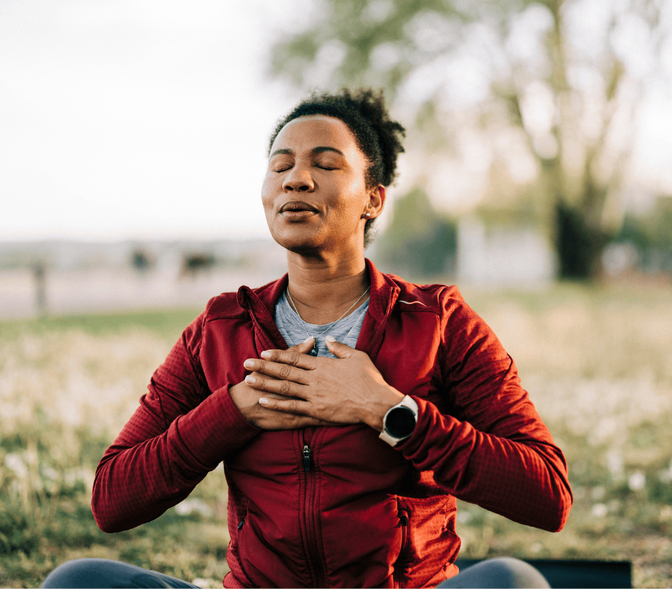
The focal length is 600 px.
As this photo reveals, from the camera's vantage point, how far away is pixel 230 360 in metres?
1.90

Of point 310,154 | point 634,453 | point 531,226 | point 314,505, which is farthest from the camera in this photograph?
point 531,226

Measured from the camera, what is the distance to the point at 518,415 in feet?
5.96

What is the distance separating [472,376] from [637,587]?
1891 millimetres

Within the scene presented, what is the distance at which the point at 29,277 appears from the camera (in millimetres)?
17828

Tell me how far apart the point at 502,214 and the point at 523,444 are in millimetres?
32920

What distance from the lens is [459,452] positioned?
5.46 feet

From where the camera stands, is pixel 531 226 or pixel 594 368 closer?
pixel 594 368

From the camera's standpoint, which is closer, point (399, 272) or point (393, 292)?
point (393, 292)

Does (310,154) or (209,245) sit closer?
(310,154)

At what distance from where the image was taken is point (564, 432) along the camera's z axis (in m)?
5.46

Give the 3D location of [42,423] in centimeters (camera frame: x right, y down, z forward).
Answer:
(-236, 104, 483)

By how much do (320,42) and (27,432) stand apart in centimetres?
1210

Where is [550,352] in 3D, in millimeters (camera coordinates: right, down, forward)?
(2993, 810, 8359)

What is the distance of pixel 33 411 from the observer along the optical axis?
5.07m

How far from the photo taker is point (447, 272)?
3984 cm

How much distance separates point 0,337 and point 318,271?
26.7ft

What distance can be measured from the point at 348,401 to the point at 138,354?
6.59 m

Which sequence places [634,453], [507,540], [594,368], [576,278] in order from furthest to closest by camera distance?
[576,278] → [594,368] → [634,453] → [507,540]

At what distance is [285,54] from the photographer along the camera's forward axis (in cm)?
1427

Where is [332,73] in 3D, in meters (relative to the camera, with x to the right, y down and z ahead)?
(-0.09, -5.33, 14.47)

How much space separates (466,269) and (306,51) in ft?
91.7

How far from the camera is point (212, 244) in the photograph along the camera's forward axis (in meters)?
27.2
